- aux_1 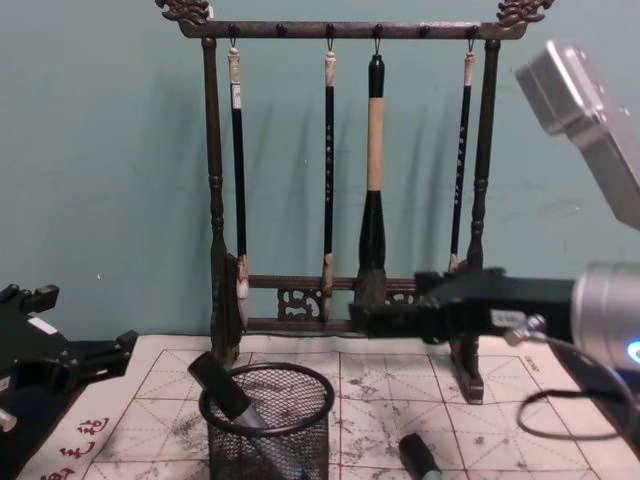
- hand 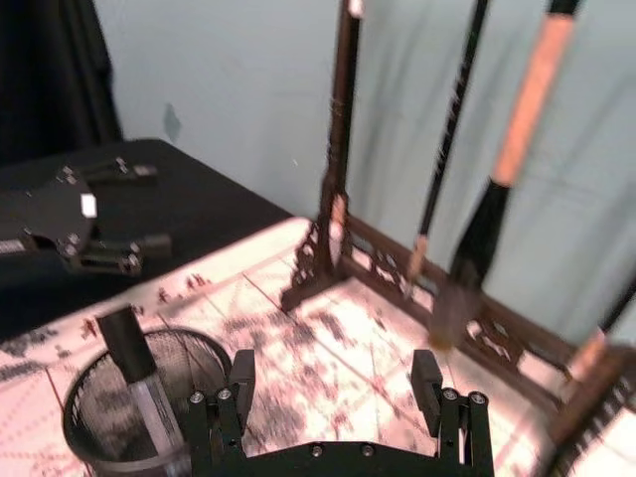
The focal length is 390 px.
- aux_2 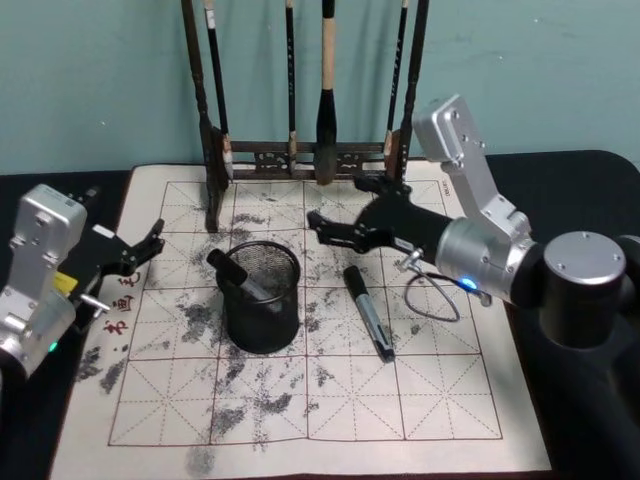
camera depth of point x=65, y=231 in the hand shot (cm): 28.5
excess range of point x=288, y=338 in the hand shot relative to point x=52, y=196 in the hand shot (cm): 7.2
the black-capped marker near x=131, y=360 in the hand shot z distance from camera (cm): 22.1
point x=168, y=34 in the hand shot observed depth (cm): 62.6
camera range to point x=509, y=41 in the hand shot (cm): 30.3
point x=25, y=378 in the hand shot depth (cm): 31.9
